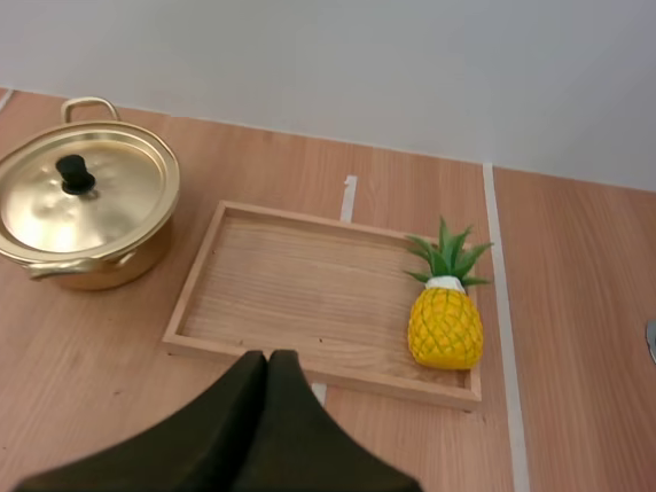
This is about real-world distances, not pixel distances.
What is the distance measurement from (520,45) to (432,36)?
85mm

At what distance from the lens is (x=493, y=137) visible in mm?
526

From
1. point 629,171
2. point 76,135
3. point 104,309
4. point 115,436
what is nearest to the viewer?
point 115,436

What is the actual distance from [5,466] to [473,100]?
538 mm

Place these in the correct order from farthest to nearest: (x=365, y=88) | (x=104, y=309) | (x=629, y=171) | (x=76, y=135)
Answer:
1. (x=629, y=171)
2. (x=365, y=88)
3. (x=76, y=135)
4. (x=104, y=309)

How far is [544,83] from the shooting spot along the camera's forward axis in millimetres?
464

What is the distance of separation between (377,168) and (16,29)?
17.52 inches

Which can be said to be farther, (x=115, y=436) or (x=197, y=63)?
(x=197, y=63)

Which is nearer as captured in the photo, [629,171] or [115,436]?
[115,436]

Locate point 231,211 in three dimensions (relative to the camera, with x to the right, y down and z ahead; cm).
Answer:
(-9.9, -3.5, 45.6)

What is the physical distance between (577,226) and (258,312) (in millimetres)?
371

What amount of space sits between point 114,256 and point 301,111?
0.941 ft

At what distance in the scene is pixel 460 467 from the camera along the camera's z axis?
1.131ft

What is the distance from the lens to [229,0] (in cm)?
44.1

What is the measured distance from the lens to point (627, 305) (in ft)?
1.473

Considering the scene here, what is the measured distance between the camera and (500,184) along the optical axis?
21.25 inches

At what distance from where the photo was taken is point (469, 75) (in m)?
0.470

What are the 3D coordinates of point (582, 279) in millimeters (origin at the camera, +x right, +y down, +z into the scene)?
(263, 35, 464)

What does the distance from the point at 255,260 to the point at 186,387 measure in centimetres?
13.2

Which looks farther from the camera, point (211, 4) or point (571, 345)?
point (211, 4)

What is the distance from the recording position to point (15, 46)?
520 mm

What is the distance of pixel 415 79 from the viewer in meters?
0.482

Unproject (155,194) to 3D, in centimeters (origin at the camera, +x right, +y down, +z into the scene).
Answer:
(-15.4, -4.6, 39.4)
